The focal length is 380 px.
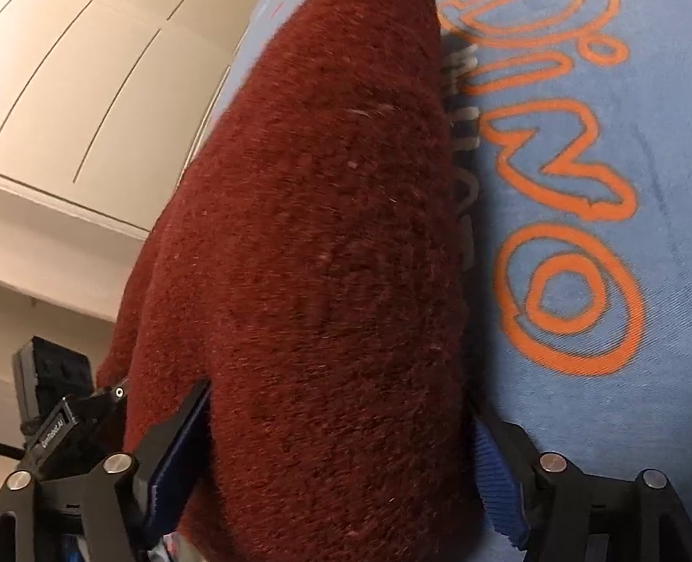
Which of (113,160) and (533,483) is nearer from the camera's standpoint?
(533,483)

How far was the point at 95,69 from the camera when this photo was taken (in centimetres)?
80.4

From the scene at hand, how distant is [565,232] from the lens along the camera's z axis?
10.2 cm

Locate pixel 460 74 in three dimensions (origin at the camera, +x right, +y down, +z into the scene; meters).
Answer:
(0.054, -0.098, 0.155)

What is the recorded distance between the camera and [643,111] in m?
0.084

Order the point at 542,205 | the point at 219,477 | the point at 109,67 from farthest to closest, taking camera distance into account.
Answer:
the point at 109,67 > the point at 542,205 > the point at 219,477

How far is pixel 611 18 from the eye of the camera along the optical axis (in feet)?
0.309

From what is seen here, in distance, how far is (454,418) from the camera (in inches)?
3.62

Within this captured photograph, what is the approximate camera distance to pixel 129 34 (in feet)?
2.860

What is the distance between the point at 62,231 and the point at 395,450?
3.954 ft

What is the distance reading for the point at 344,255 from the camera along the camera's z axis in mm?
87

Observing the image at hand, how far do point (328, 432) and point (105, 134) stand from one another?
1106mm

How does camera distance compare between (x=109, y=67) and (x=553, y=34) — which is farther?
(x=109, y=67)

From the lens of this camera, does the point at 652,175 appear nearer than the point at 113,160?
Yes

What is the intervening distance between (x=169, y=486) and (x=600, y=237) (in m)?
0.132

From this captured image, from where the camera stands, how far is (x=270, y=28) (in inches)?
20.43

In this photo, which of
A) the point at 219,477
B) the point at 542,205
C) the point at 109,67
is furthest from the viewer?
the point at 109,67

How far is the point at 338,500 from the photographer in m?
0.077

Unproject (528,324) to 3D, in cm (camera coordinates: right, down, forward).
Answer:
(5.5, 1.3, 10.4)

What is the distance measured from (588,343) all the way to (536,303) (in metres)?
0.021

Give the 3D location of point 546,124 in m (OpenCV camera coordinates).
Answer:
(0.072, -0.056, 0.115)

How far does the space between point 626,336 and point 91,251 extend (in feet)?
4.401

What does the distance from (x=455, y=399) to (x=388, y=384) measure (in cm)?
2.2
